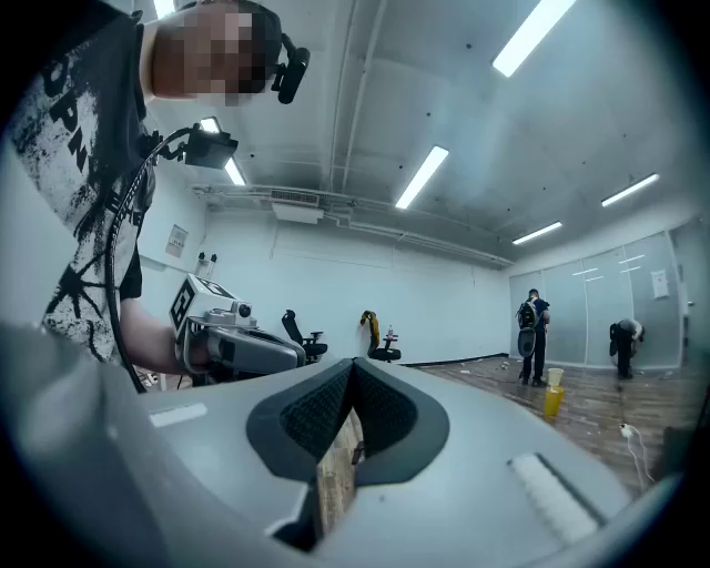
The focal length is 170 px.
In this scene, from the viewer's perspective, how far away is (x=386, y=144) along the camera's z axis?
226.6cm

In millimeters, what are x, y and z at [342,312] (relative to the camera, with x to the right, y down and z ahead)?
(-283, 755, 3357)

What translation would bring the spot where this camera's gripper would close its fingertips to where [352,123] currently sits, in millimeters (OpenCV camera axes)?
(-45, -2080, 1681)

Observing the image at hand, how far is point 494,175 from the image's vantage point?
2437 mm

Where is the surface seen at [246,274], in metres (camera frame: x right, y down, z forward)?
(-2.305, -0.014, 3.172)

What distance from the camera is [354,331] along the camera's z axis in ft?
10.881

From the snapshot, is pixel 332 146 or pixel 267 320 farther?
pixel 267 320

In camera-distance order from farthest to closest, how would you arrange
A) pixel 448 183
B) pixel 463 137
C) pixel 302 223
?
pixel 302 223 → pixel 448 183 → pixel 463 137

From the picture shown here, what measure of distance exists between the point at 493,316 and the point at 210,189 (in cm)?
772.3

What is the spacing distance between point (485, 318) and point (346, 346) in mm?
3849

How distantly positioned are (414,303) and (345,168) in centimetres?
307.9

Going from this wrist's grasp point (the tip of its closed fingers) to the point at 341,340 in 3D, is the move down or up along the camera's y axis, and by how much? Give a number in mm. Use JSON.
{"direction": "down", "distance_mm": 1252}

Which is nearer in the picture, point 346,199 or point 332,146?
point 332,146

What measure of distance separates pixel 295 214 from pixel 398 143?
2.268 metres

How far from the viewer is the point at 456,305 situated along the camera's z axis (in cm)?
383.2

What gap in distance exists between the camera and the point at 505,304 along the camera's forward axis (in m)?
4.150

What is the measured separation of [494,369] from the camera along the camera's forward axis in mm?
2718

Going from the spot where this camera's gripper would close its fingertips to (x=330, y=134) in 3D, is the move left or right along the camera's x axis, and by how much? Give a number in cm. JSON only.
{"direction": "left", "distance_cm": 35.2}

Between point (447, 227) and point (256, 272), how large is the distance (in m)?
4.660

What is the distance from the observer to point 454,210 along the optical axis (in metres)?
3.707

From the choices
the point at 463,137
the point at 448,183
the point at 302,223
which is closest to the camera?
the point at 463,137

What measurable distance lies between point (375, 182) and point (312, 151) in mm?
1375

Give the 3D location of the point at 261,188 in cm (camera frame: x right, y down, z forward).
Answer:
(-192.5, -177.2, 291.6)

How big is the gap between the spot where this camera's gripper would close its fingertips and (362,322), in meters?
3.172

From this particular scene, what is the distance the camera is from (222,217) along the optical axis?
3289mm

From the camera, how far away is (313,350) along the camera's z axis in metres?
2.671

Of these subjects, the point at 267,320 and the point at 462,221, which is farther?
the point at 462,221
